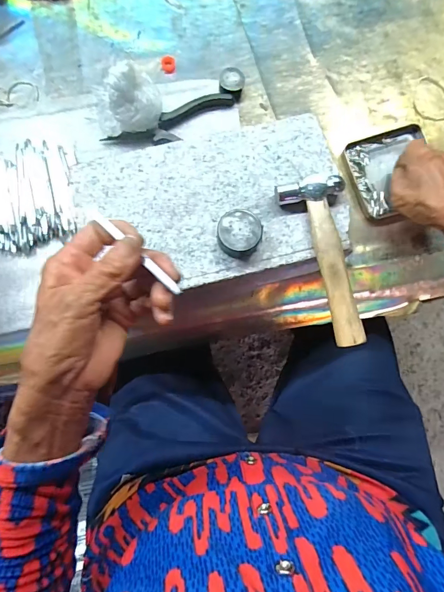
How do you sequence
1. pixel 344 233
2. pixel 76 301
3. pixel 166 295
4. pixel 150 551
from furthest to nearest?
1. pixel 344 233
2. pixel 150 551
3. pixel 166 295
4. pixel 76 301

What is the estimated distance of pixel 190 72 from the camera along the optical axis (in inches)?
18.13

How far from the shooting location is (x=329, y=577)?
0.727ft

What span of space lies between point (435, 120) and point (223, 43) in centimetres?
27.9

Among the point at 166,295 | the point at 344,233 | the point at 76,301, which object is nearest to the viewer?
the point at 76,301

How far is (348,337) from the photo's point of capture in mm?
307

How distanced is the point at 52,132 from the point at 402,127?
0.413 metres

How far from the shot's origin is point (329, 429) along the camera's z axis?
1.391ft

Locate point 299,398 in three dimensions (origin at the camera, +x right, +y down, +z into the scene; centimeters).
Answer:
(9.5, 12.6, 44.8)

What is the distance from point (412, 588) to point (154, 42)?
58.4 cm

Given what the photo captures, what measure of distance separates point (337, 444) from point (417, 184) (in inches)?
11.40

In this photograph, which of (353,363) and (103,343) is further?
(353,363)

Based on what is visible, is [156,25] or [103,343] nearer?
[103,343]

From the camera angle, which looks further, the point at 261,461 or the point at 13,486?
the point at 261,461

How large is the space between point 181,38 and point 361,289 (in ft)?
1.266

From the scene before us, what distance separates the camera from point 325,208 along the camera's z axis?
1.070 feet

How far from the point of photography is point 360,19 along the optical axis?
1.561 feet

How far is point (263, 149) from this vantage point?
1.149 ft

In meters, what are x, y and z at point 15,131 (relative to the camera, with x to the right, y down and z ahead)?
(-0.239, -0.190, 0.424)

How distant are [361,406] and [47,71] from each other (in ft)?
1.815

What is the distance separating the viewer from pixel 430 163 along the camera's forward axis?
35.8 centimetres

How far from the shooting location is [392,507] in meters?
0.382

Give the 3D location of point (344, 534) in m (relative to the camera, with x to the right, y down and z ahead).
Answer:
(0.085, 0.166, 0.256)
